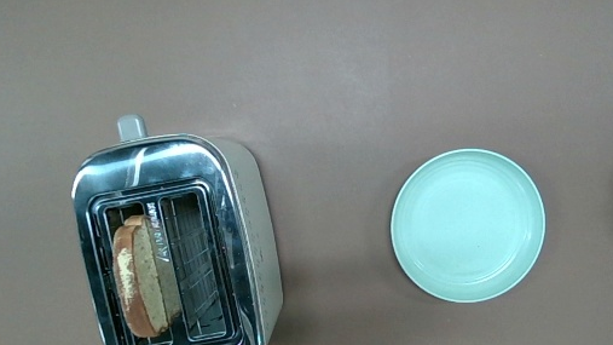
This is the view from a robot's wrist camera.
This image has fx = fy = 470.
[request] Suppose a robot must pull the toaster, not push it, so it lines up with the image centre. Which side of the toaster should the gripper hold, left or right?
[reply] right
[request] Compared with panning left, does panning the camera right carry more or less chance of the toaster blocking the middle of the view?
[reply] less
